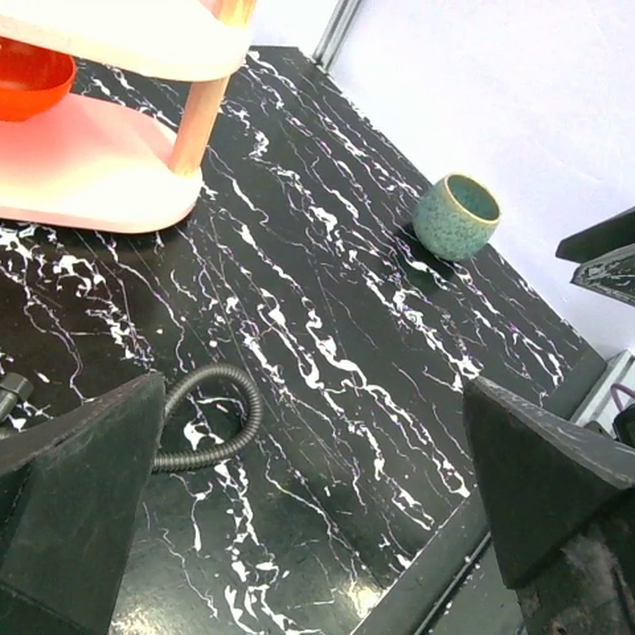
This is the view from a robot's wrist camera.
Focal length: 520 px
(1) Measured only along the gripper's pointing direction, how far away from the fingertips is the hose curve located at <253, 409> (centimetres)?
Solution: 15 centimetres
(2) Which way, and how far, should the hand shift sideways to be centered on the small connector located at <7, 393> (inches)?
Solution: 9 inches to the left
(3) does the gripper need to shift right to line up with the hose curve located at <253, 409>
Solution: no
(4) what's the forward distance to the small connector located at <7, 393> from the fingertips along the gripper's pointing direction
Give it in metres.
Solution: 0.11 metres
